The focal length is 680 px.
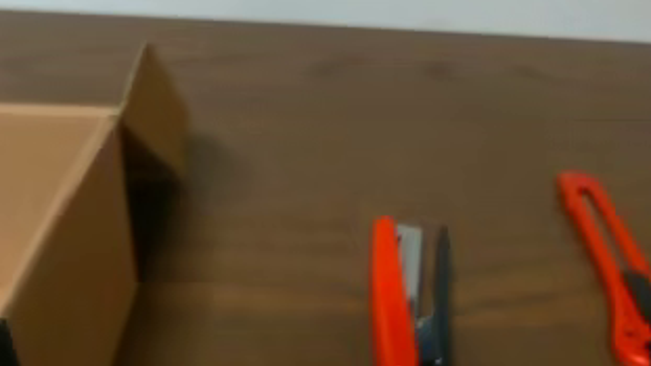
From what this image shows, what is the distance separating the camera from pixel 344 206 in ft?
1.296

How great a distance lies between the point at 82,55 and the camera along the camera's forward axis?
0.532 metres

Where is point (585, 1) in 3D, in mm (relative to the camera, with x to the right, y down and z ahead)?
(231, -162, 587)

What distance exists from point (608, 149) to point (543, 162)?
0.055 metres

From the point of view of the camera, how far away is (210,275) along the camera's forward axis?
0.347m

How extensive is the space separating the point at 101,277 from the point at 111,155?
48mm

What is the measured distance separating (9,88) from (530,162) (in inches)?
14.48

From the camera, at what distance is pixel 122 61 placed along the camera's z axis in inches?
20.80

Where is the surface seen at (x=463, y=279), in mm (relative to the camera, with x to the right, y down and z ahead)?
(71, 48, 351)

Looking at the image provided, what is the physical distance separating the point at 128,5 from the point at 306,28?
15.9cm

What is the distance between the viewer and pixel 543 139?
0.466m

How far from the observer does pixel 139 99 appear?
31.6 centimetres

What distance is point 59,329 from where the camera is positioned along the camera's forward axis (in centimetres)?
23.3

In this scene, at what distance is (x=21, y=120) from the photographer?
0.278m

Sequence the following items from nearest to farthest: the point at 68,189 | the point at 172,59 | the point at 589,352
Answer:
the point at 68,189 → the point at 589,352 → the point at 172,59

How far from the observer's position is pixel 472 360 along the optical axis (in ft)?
1.015

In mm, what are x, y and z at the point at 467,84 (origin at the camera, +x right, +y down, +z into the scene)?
(111, -77, 524)

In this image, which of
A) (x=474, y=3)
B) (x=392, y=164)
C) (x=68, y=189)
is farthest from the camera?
(x=474, y=3)

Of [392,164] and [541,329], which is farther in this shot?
[392,164]

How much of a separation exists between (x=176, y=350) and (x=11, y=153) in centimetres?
11.1

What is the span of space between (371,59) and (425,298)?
27.3 cm

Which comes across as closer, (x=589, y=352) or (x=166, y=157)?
(x=589, y=352)

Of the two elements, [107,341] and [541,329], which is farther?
[541,329]
